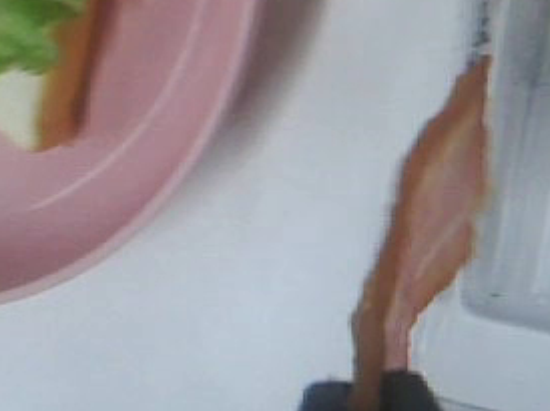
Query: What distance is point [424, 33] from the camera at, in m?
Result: Roughly 0.25 metres.
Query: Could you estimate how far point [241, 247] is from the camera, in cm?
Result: Roughly 28 centimetres.
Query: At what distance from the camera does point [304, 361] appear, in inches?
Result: Roughly 11 inches.
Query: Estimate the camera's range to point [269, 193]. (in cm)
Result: Roughly 27 centimetres.
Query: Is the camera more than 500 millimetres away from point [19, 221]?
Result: No.
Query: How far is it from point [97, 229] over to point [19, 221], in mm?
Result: Roughly 32 millimetres.
